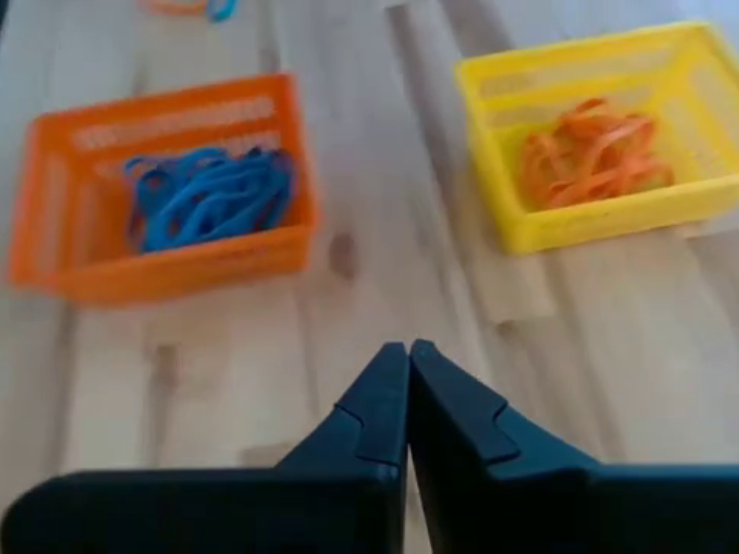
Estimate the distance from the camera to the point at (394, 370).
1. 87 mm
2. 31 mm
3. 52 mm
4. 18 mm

1. 87 mm

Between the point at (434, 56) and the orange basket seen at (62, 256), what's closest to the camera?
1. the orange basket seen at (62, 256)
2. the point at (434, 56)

1. the orange basket seen at (62, 256)

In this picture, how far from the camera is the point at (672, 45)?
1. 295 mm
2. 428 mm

1. 295 mm

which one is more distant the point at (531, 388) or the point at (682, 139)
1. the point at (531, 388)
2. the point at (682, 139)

2. the point at (682, 139)

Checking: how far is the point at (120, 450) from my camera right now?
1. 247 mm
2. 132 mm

1. 247 mm

